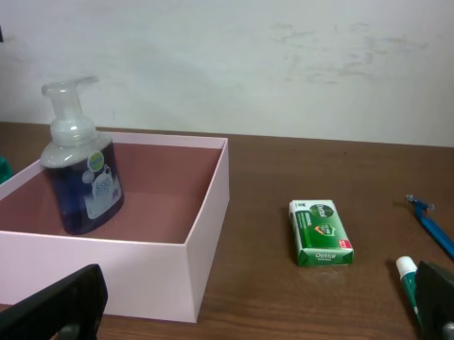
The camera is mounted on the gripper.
I'd like to know the width of the green soap pack. Measure in centimeters. Roughly is fine. Write numbers in words.
Answer:
Five centimetres
Please estimate how far the green soap pack at column 323, row 245 lies from the blue soap bottle at column 78, row 156. Measure in centimeters. Roughly is fine. Write numbers in words.
Answer:
Twenty-seven centimetres
